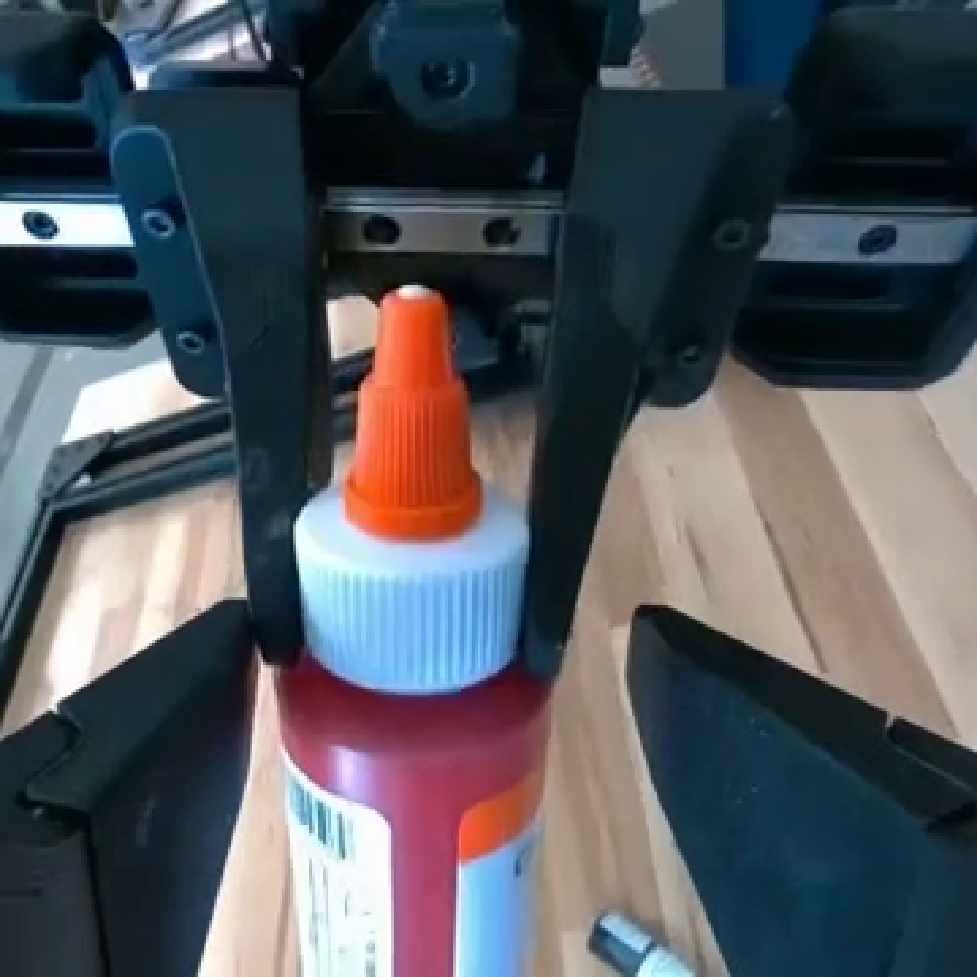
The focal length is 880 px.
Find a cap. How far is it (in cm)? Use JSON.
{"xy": [413, 541], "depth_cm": 8.8}
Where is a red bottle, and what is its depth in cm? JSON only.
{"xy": [413, 709], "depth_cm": 8.9}
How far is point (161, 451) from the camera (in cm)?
70.8
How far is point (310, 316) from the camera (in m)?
0.113
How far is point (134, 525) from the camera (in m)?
0.684
